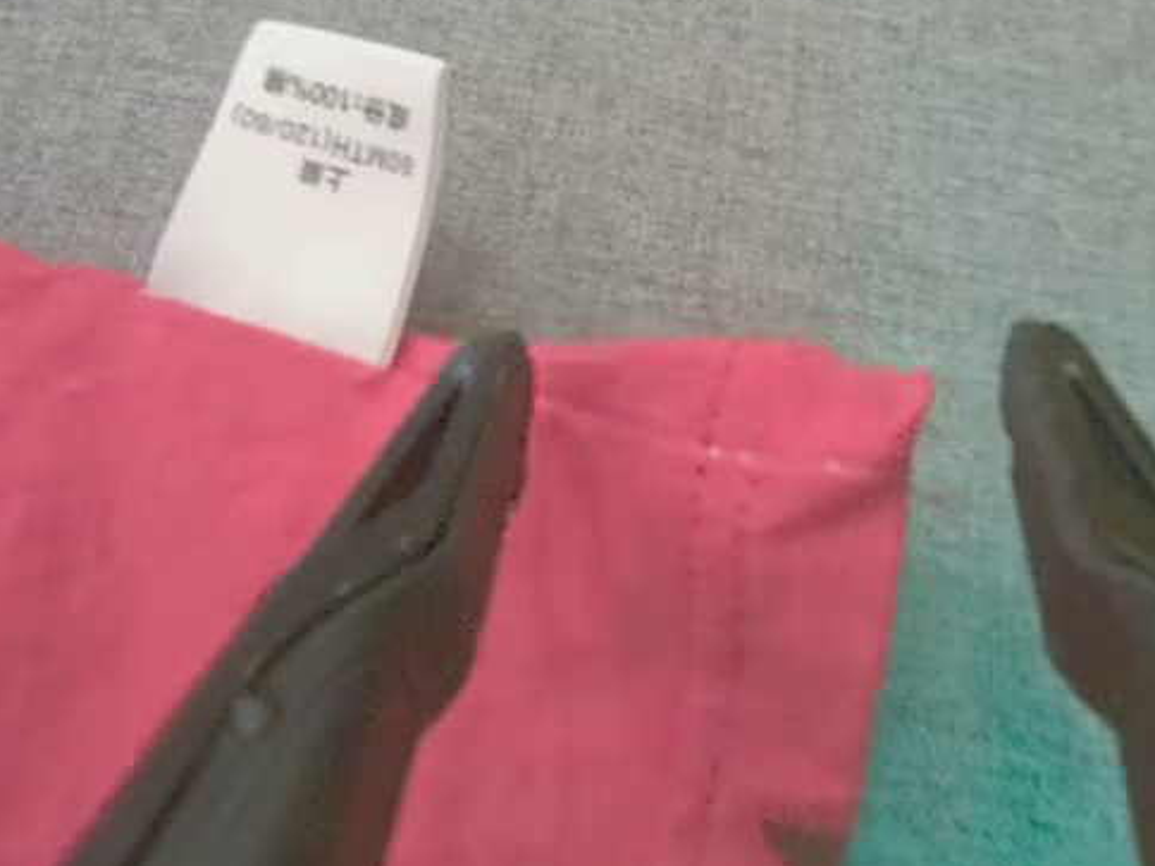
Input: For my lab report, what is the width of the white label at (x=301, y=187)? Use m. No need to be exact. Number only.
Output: 0.03
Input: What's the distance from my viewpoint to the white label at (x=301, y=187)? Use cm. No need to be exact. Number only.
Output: 12
